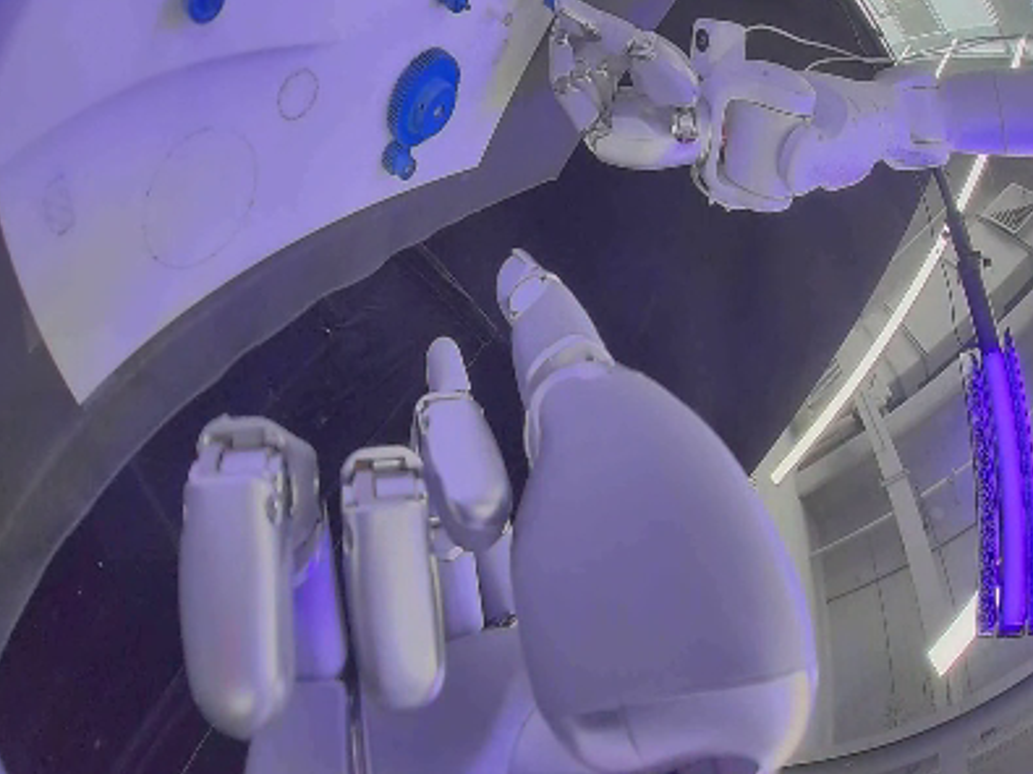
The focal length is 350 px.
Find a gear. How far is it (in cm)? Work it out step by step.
Location: (424, 90)
Opposite edges: (402, 141), (447, 52)
Span in pixels = √((447 − 402)² + (141 − 52)²) = 100 px
True span ≈ 5.8 cm
Depth = focal length × true span ÷ span in pixels = 350 × 5.8 ÷ 100 = 20.3 cm
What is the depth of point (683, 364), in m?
1.071
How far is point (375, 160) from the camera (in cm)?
21.4
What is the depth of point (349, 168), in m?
0.196
